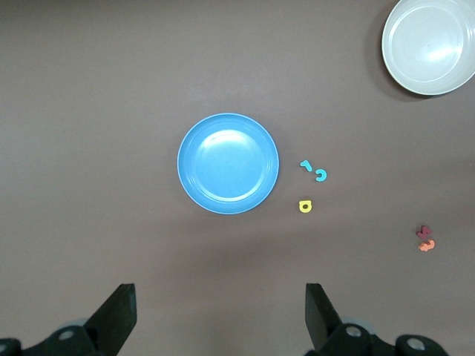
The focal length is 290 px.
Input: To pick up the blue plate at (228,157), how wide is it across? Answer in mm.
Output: 196 mm.
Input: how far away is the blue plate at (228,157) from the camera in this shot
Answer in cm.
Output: 57.2 cm.
